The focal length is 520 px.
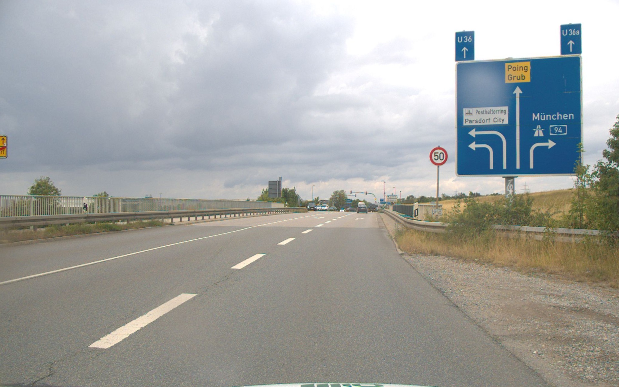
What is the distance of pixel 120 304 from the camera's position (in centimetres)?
719

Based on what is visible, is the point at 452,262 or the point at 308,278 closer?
the point at 308,278

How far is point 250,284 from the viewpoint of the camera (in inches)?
354

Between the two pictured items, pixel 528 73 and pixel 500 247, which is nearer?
pixel 500 247

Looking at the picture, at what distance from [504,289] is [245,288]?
4258mm

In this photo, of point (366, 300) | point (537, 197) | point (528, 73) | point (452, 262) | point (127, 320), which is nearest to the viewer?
point (127, 320)

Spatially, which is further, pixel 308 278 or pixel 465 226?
pixel 465 226

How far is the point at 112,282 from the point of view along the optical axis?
28.9 feet

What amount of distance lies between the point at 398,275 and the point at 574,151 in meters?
8.69

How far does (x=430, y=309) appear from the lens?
23.1ft

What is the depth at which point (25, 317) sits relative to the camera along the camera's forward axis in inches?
247

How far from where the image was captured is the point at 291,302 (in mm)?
7399

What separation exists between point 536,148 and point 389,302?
10.6m

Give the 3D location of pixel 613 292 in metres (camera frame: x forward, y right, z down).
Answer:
(7.82, 4.48, 1.47)

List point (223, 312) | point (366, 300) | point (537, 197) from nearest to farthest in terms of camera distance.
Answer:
point (223, 312) < point (366, 300) < point (537, 197)

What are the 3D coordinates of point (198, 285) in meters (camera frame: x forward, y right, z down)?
(8.86, -1.97, 1.54)

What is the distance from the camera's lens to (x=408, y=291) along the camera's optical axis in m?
8.50

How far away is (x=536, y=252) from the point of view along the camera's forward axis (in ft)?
37.3

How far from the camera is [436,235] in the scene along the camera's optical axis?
14.9m

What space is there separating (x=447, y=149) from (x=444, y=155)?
221 mm

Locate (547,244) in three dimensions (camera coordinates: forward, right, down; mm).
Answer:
(11635, 5205, 1165)

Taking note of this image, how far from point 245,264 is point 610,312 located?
7.39 metres

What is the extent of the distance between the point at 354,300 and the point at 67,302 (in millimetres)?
4054
